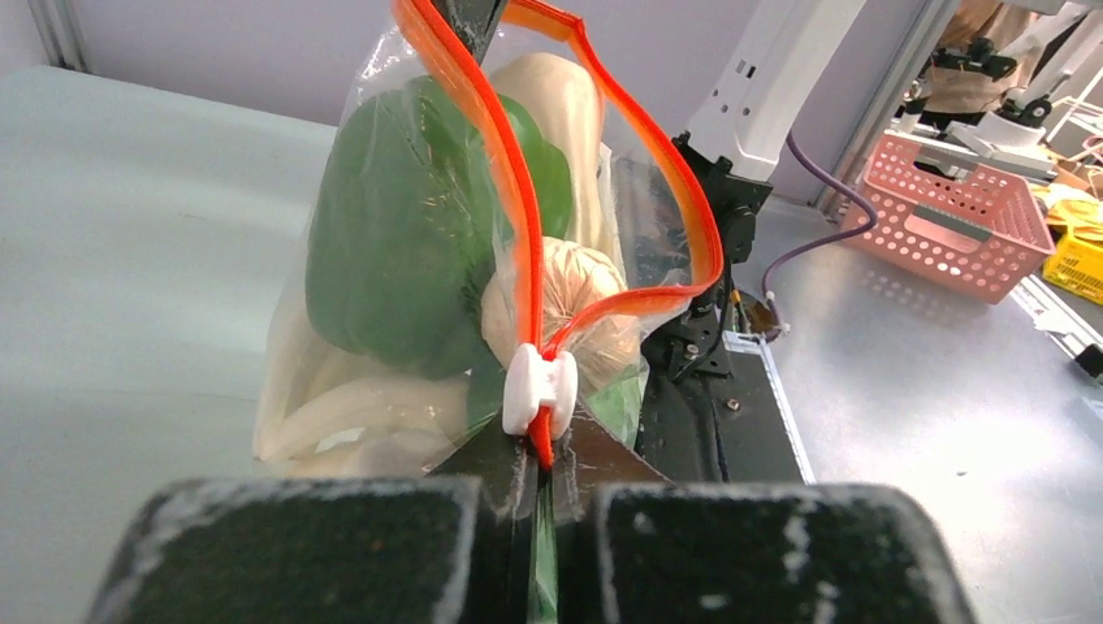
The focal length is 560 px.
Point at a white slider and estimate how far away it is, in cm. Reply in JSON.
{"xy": [541, 382], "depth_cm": 9.7}
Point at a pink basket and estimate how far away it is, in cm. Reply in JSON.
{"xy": [963, 233], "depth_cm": 62.8}
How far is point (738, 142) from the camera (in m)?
0.403
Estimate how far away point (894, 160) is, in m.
0.870
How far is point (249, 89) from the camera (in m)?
0.735
